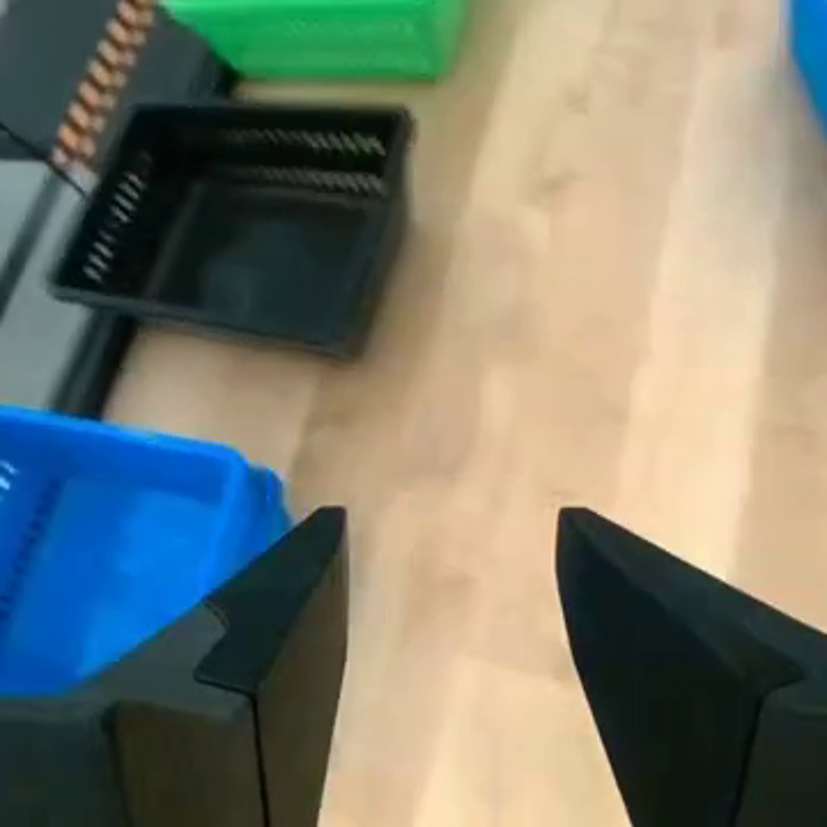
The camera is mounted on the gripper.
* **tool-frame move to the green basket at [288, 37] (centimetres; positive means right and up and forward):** [-6.0, 11.1, 32.9]
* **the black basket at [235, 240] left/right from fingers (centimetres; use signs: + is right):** -8.8
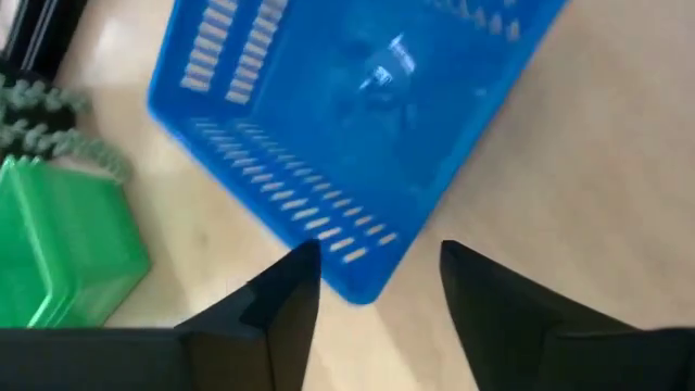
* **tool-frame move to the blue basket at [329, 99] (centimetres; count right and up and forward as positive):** [-2.1, 4.2, 9.0]
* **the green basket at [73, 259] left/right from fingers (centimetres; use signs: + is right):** -19.7
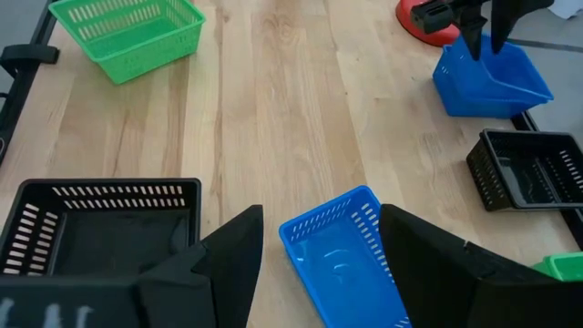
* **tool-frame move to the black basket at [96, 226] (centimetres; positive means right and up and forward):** [-21.5, -10.9, 16.4]
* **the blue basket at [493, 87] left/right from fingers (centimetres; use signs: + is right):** 27.1
